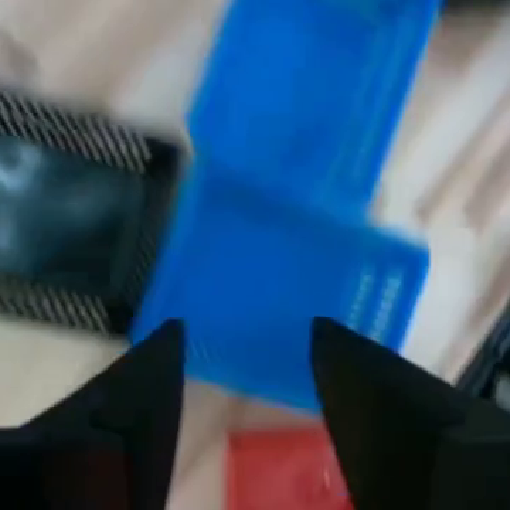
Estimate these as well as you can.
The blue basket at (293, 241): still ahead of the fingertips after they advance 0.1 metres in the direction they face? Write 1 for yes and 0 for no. 1
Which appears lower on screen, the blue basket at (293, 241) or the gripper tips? the gripper tips
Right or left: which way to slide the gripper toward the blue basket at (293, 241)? right
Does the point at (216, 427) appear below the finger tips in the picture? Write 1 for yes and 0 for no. 1
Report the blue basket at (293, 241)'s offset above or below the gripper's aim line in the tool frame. down 0.036 metres
